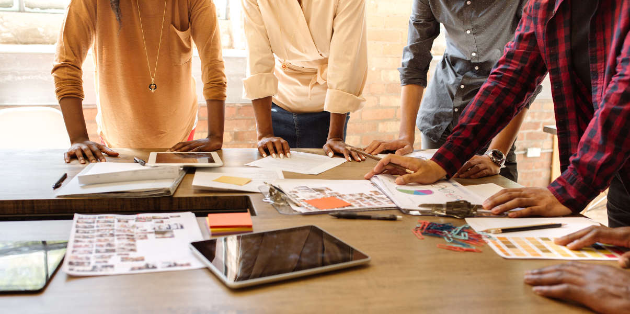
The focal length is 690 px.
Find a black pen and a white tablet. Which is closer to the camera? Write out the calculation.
Black pen: at (366, 216), depth ~ 140.4 cm
White tablet: at (276, 255), depth ~ 117.7 cm
Comparison: 117.7 < 140.4
Answer: white tablet
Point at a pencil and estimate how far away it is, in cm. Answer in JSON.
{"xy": [523, 227], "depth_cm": 134.9}
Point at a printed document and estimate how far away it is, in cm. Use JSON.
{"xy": [131, 243], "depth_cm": 121.7}
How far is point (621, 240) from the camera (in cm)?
125.1
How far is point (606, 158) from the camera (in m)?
1.356
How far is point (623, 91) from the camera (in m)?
1.348
